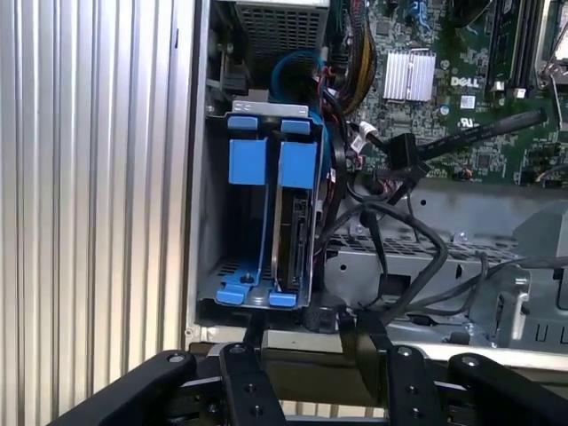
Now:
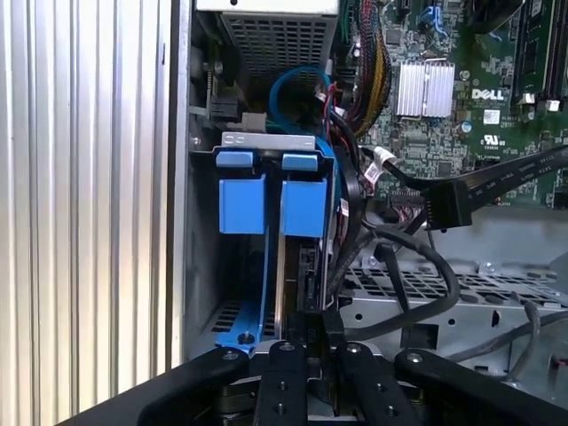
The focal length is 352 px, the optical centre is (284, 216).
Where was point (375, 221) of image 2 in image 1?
[363, 192]
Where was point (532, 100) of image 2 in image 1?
[501, 88]
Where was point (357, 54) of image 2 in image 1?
[349, 42]
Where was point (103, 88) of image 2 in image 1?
[121, 67]
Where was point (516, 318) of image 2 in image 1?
[475, 270]
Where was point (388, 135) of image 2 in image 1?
[376, 116]
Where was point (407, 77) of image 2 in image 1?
[394, 65]
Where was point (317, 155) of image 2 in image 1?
[309, 122]
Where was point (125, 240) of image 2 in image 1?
[138, 206]
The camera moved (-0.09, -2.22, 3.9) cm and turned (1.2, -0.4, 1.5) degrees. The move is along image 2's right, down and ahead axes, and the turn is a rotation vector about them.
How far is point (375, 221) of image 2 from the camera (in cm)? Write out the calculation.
Match in image 1: (363, 192)
Lens distortion: small
With the camera's turn undone = (363, 192) rotated by (-1.2, 0.4, -1.5) degrees = (365, 197)
Shift in y = 197 − 221 = -24 px
Pixels from centre = 197 − 216 = -19 px
Depth = (focal length × move down − pixels from centre × move ahead) / shift = (352 × (-2.22) − (-19) × 3.9) / (-24) = (-781.44 − (-74.1)) / (-24) = -707.34 / (-24) = 29.5 cm
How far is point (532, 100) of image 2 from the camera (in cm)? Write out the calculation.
Match in image 1: (501, 88)
Lens distortion: small
With the camera's turn undone = (501, 88) rotated by (-1.2, 0.4, -1.5) degrees = (499, 90)
Shift in x = 499 − 532 = -33 px
Pixels from centre = 499 − 284 = 215 px
Depth = (focal length × move right − pixels from centre × move ahead) / shift = (352 × (-0.09) − 215 × 3.9) / (-33) = (-31.68 − 838.5) / (-33) = -870.18 / (-33) = 26.4 cm
